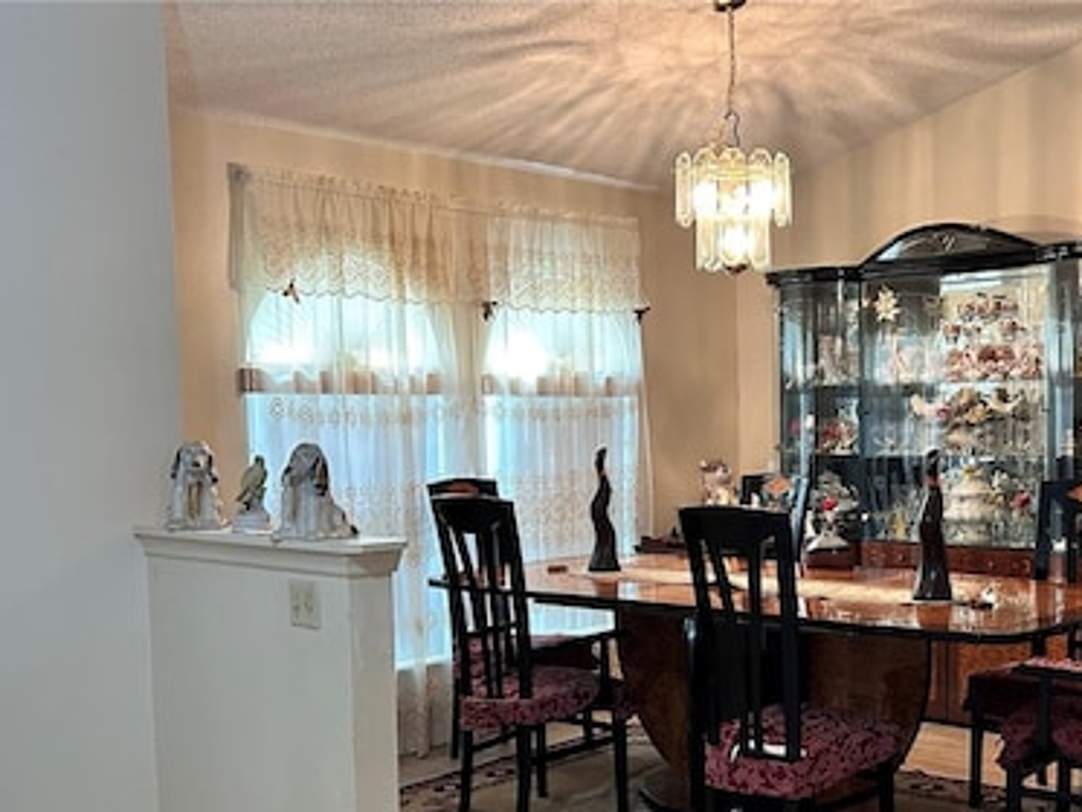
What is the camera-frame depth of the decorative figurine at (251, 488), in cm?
351.2
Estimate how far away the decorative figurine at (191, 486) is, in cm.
352.9
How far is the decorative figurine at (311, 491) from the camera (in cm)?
322.1
